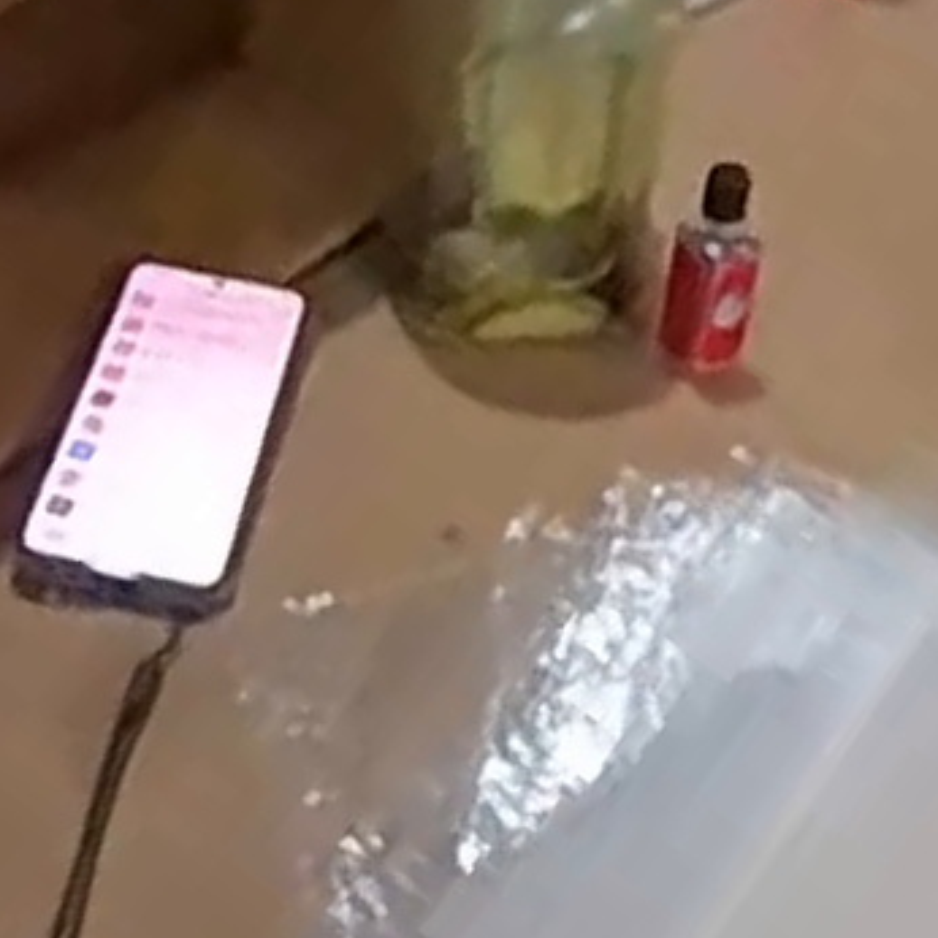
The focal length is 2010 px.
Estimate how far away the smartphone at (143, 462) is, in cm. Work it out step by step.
Opposite edges: (213, 270), (110, 609)
True span parallel to the image plane ≈ 13.4 cm
Span in pixels = √((213 − 110)² + (609 − 270)²) = 354 px
Distance from the camera = focal length × true span / span in pixels = 2010 × 13.4 / 354 = 76.1 cm
